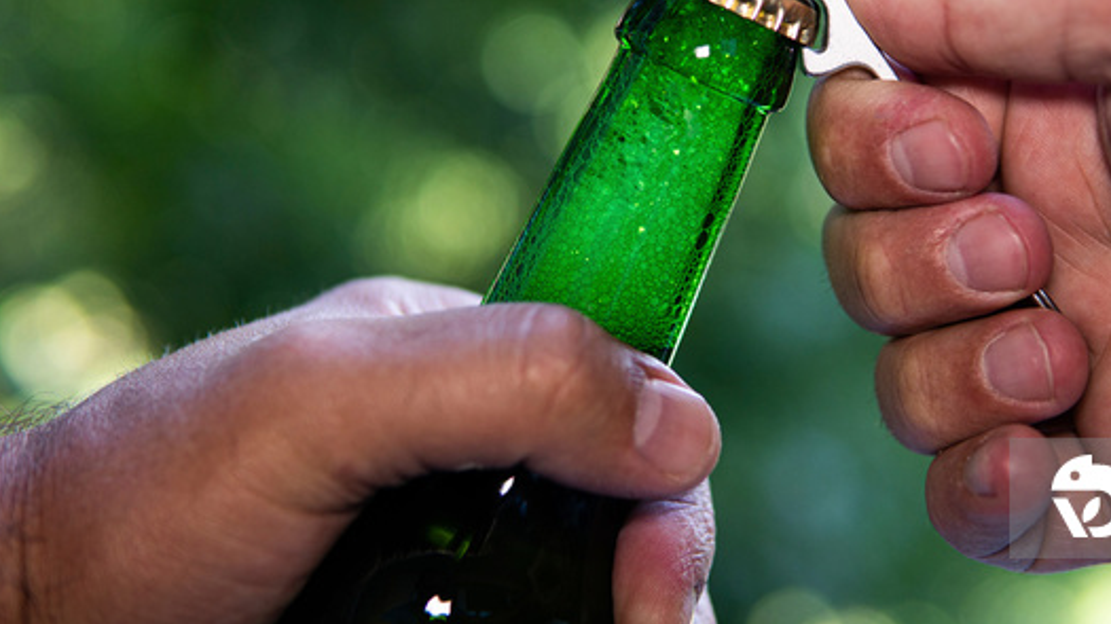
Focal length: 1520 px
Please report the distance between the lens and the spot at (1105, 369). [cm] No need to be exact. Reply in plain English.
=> The spot at (1105, 369) lies at roughly 33 centimetres from the camera.
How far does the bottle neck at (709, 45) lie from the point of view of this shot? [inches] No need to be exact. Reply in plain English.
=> The bottle neck at (709, 45) has a depth from the camera of 10 inches.
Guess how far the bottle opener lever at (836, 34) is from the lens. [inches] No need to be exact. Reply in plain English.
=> The range from the camera to the bottle opener lever at (836, 34) is 11 inches.
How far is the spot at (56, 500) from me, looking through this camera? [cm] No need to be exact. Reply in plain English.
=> From the lens, the spot at (56, 500) is about 26 centimetres away.
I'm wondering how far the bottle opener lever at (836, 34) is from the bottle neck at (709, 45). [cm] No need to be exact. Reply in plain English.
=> As the crow flies, the bottle neck at (709, 45) to the bottle opener lever at (836, 34) is 4 centimetres.
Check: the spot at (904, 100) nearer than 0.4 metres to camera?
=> Yes.
